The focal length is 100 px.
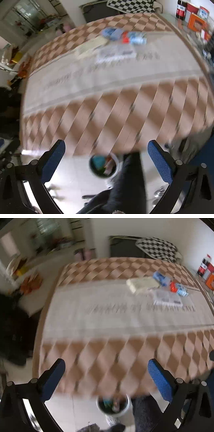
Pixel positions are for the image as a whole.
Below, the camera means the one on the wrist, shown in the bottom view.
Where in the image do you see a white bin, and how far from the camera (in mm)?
[113,405], 565 mm

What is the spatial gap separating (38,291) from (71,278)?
1.60 metres

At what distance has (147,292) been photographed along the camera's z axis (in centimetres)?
34.7

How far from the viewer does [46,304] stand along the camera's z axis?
357 mm

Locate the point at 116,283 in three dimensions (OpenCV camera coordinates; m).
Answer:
(0.036, -0.163, 0.377)

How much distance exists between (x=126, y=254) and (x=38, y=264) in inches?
110.26

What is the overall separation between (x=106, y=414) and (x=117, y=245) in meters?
1.59

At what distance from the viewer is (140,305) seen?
0.32 metres

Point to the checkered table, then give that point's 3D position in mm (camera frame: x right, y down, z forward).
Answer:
[105, 354], at (-4, 77, 255)

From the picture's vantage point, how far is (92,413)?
2.201ft

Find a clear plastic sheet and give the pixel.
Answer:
[167,299]

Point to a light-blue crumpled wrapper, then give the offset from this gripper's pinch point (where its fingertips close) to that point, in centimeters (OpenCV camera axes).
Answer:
[181,291], offset (33.6, -19.6, 21.4)

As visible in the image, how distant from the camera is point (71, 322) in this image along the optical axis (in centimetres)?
30.7

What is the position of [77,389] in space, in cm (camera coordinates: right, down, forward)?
(-7.8, 16.6, 21.5)

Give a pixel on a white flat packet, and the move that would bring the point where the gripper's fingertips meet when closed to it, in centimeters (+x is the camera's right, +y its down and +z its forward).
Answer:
[141,283], offset (14.2, -20.8, 24.1)

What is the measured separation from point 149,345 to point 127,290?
0.21m

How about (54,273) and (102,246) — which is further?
(54,273)

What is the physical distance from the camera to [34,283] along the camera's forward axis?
1.41 meters

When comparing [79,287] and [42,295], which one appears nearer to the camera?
[79,287]

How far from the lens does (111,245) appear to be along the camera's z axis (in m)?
0.90

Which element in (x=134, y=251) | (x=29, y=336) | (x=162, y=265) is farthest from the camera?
(x=134, y=251)

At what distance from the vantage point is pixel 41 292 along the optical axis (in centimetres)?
146.4

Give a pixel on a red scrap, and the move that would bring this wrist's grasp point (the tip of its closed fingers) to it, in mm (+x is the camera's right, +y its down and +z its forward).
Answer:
(173, 287), offset (291, -210, 223)
